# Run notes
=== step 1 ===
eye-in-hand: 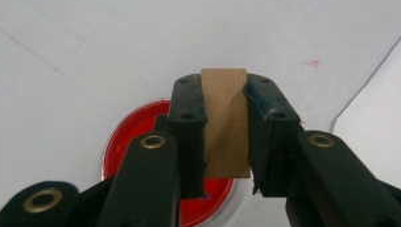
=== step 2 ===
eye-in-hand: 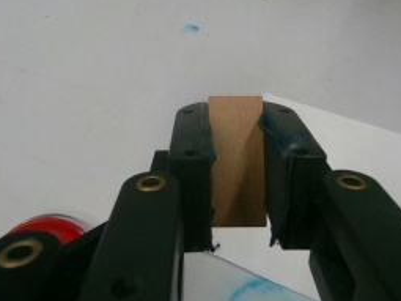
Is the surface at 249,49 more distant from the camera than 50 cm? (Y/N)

N

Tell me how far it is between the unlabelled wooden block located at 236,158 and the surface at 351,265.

4.6 cm

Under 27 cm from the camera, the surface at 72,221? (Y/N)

Y

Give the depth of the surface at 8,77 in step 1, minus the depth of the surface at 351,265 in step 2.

14.7 cm

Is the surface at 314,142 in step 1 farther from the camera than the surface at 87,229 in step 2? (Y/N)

N

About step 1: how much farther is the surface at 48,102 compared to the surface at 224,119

9.9 cm

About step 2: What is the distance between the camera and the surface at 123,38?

27.0 cm

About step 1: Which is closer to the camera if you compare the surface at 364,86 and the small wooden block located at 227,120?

the small wooden block located at 227,120

